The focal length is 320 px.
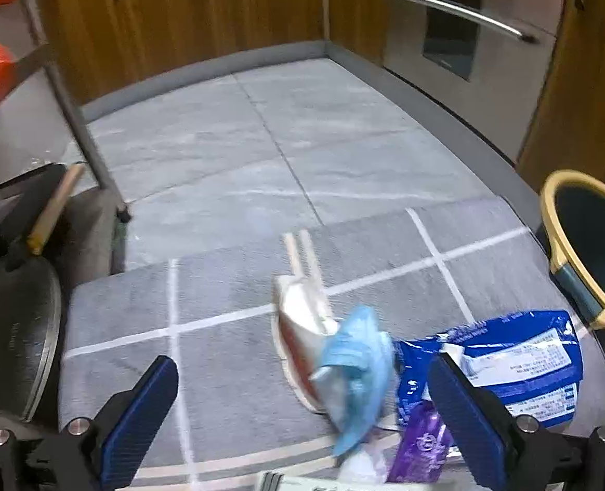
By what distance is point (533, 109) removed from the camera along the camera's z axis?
1.550 ft

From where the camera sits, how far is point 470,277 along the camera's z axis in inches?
10.52

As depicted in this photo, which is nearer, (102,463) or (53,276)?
(102,463)

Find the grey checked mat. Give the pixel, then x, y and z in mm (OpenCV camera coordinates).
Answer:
[226,348], at (-60, 80, 238)

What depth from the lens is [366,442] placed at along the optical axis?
0.604ft

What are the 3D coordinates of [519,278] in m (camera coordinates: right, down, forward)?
(0.213, 0.028, 0.261)

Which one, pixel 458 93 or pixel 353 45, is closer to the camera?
pixel 458 93

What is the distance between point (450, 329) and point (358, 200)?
47.6 centimetres

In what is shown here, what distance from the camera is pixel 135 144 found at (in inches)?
36.47

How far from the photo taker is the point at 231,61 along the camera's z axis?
3.942 ft

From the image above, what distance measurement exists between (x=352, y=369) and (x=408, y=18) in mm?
954

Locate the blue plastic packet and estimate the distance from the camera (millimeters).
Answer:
(512, 358), 194 millimeters

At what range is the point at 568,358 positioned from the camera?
172 mm

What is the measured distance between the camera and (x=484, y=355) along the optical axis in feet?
0.672

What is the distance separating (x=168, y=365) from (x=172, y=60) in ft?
4.552

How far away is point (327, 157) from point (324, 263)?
21.80 inches

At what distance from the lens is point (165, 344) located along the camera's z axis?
240mm

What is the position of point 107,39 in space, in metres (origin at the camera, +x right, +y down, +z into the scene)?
(-0.767, -0.849, 0.903)

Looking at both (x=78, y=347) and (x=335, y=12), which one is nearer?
(x=78, y=347)
